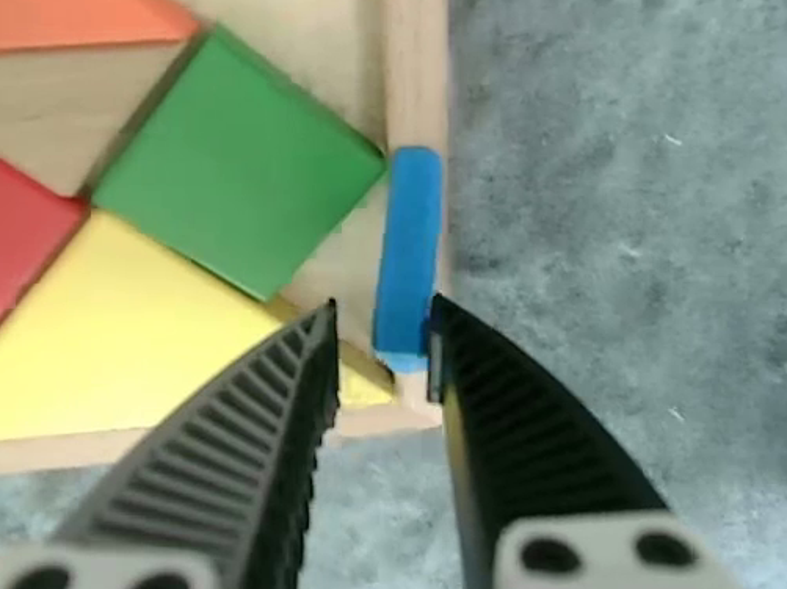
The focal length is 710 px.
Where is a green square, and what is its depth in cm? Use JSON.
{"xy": [235, 162], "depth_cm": 11.5}
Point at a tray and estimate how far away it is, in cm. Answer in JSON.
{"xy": [413, 13], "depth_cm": 10.6}
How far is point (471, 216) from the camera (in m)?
0.138
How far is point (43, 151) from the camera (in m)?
0.108
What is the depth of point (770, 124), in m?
0.140
